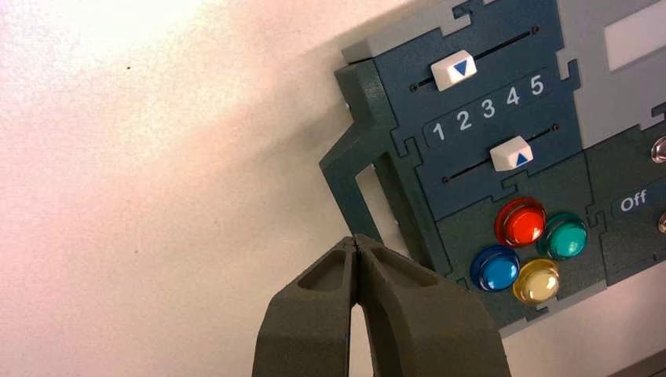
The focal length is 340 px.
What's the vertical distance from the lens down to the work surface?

10.3 inches

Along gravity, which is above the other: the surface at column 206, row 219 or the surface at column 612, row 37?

the surface at column 612, row 37

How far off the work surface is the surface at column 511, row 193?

3.4 inches

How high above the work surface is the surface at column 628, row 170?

3.4 inches

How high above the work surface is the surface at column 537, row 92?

3.4 inches

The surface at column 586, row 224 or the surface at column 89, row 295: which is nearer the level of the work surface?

the surface at column 89, row 295

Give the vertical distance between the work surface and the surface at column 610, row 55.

3.4 inches

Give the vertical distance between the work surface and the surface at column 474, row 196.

3.4 inches

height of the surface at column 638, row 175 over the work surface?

3.4 inches

